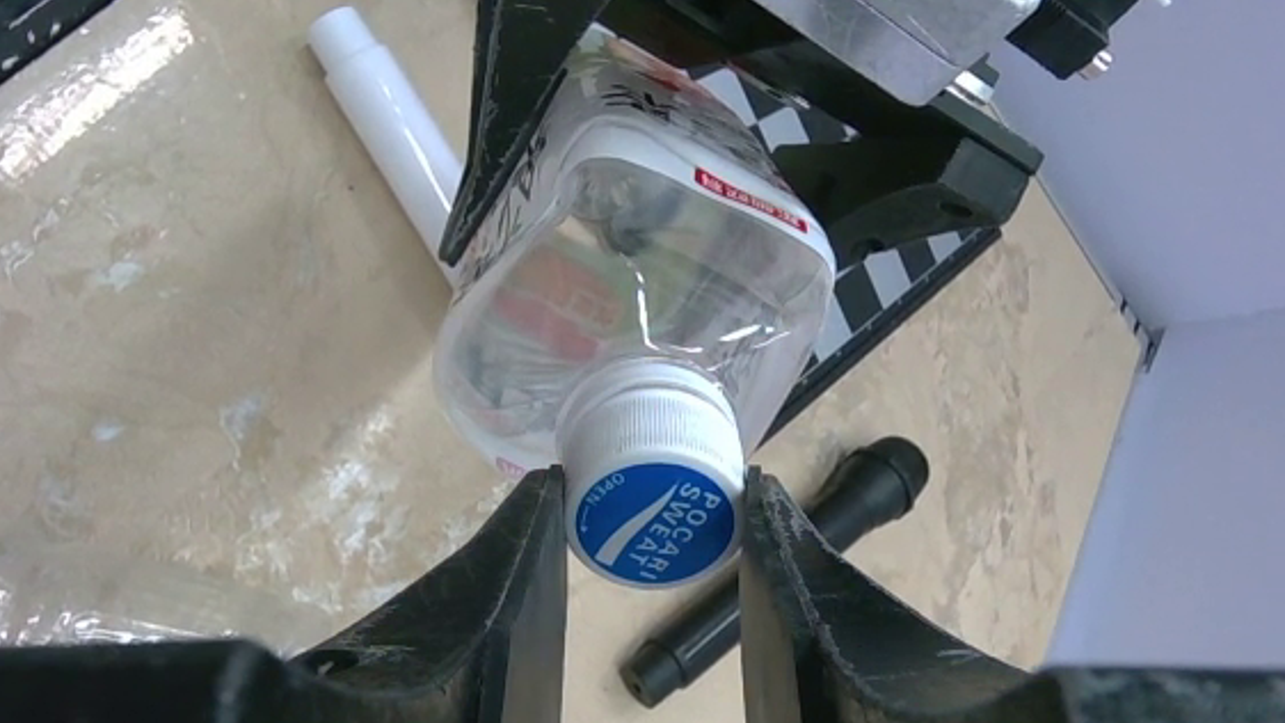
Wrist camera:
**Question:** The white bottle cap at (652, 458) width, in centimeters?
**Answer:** Probably around 2.8 cm.

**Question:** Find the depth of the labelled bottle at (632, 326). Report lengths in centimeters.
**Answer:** The depth is 17.2 cm.

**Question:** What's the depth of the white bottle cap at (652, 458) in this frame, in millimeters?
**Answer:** Maybe 134 mm.

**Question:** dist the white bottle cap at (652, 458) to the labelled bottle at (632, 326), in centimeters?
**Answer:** About 4.4 cm apart.

